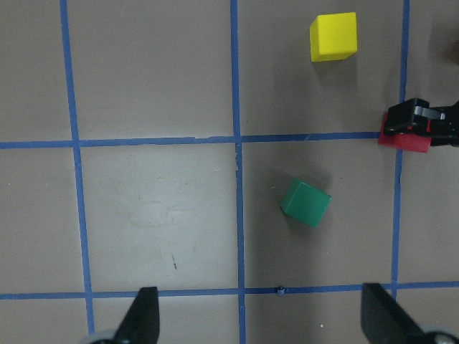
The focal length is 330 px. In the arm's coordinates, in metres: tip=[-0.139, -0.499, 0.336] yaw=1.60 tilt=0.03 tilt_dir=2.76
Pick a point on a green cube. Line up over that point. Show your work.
Green cube: at (305, 203)
Where the gripper would land: (239, 191)
Offset right in the image ≈ 0.089 m
Offset up in the image ≈ -0.012 m
Image right, in the arm's axes = (cos(yaw), sin(yaw)) = (cos(1.60), sin(1.60)) = (-0.029, 1.000)
Image up, in the arm's axes = (-sin(yaw), cos(yaw)) = (-1.000, -0.029)
Move = offset right × image right + offset up × image up = 0.089 × (-0.029, 1.000) + (-0.012) × (-1.000, -0.029) = (0.009, 0.089) m
Target = tip + move = (-0.139, -0.499) + (0.009, 0.089) = (-0.130, -0.410) m
Length of the move = √(0.009² + 0.089²) = 0.089 m
Lined up already (within 0.02 m)? 0.089 ≥ 0.02, so no
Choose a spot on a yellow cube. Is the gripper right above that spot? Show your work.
Yellow cube: at (332, 31)
Where the gripper would land: (239, 191)
Offset right in the image ≈ 0.122 m
Offset up in the image ≈ 0.213 m
Image right, in the arm's axes = (cos(yaw), sin(yaw)) = (cos(1.60), sin(1.60)) = (-0.029, 1.000)
Image up, in the arm's axes = (-sin(yaw), cos(yaw)) = (-1.000, -0.029)
Move = offset right × image right + offset up × image up = 0.122 × (-0.029, 1.000) + 0.213 × (-1.000, -0.029) = (-0.217, 0.116) m
Target = tip + move = (-0.139, -0.499) + (-0.217, 0.116) = (-0.356, -0.383) m
Length of the move = √((-0.217)² + 0.116²) = 0.246 m
Lined up (within 0.02 m)? 0.246 ≥ 0.02, so no
